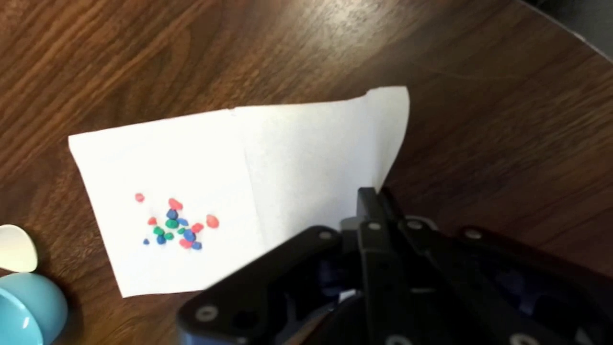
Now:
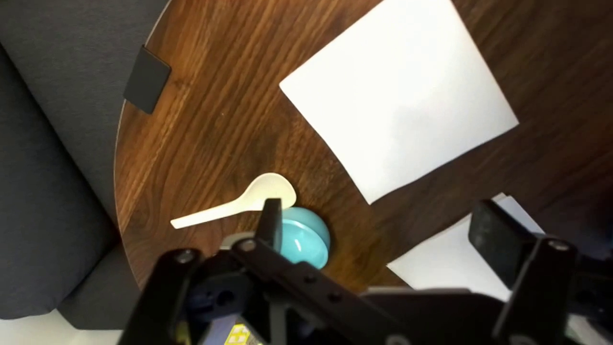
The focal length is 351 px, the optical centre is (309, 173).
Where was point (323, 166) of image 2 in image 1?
[81, 237]
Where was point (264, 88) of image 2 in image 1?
[31, 130]
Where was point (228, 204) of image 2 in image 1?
out of view
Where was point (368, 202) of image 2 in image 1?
[123, 295]
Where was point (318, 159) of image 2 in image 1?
[77, 227]
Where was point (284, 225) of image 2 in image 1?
[13, 293]
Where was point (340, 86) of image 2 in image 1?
[113, 158]
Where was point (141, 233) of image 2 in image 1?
out of view
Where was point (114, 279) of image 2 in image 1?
out of view
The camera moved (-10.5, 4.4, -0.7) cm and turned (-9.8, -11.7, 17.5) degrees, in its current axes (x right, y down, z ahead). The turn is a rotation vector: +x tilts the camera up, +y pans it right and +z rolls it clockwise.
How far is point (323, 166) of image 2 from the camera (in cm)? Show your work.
Same point in image 1: (81, 237)
Lens distortion: small
With the camera's turn undone = (81, 237) rotated by (9.8, 11.7, -17.5) degrees = (193, 221)
Parallax in x = 193 - 323 = -130 px
Pixels from centre = 193 - 309 = -116 px
Depth = (focal length * move right - pixels from centre * move ahead) / parallax = (351 * (-10.5) - (-116) * (-0.7)) / (-130) = (-3685.5 - 81.2) / (-130) = -3766.7 / (-130) = 29.0 cm
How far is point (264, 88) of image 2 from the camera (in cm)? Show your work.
Same point in image 1: (31, 130)
Lens distortion: small
With the camera's turn undone = (31, 130) rotated by (9.8, 11.7, -17.5) degrees = (120, 145)
Parallax in x = 120 - 264 = -144 px
Pixels from centre = 120 - 309 = -189 px
Depth = (focal length * move right - pixels from centre * move ahead) / parallax = (351 * (-10.5) - (-189) * (-0.7)) / (-144) = (-3685.5 - 132.3) / (-144) = -3817.8 / (-144) = 26.5 cm
